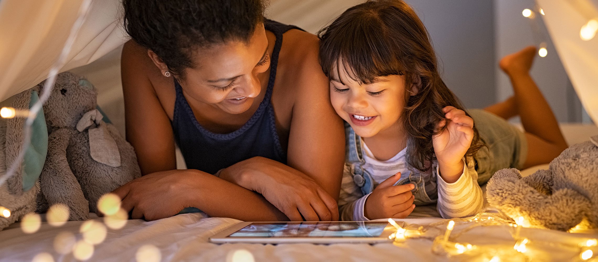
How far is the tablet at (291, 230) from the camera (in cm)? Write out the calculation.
Edges: (218, 233), (394, 232)
Real span ≈ 30.3 cm
Apparent span = √((394 − 218)² + (233 − 232)²) = 176 px
Focal length ≈ 460 px
Distance = focal length × real span ÷ apparent span = 460 × 30.3 ÷ 176 = 79.2 cm
